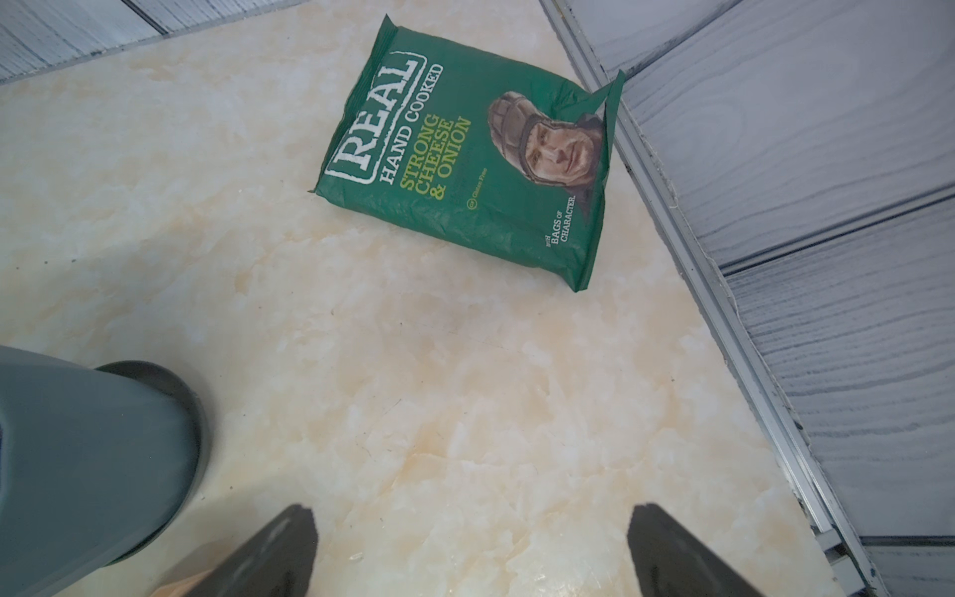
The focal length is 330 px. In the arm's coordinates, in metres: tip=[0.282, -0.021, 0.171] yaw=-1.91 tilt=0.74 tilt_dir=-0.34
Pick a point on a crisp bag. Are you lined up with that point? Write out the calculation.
Crisp bag: at (469, 148)
Spot straight below the gripper: (474, 444)
Gap right in the picture ≈ -0.006 m
Gap up in the picture ≈ 0.225 m
Picture right, in the arm's axes = (cos(yaw), sin(yaw)) = (cos(-1.91), sin(-1.91)) = (-0.333, -0.943)
Picture up, in the arm's axes = (-sin(yaw), cos(yaw)) = (0.943, -0.333)
Move = gap right × picture right + gap up × picture up = -0.006 × (-0.333, -0.943) + 0.225 × (0.943, -0.333) = (0.214, -0.069) m
New position = tip + move = (0.282, -0.021) + (0.214, -0.069) = (0.496, -0.090) m
Length of the move = √(0.214² + (-0.069)²) = 0.225 m
Lined up (within 0.02 m)? 0.225 ≥ 0.02, so no
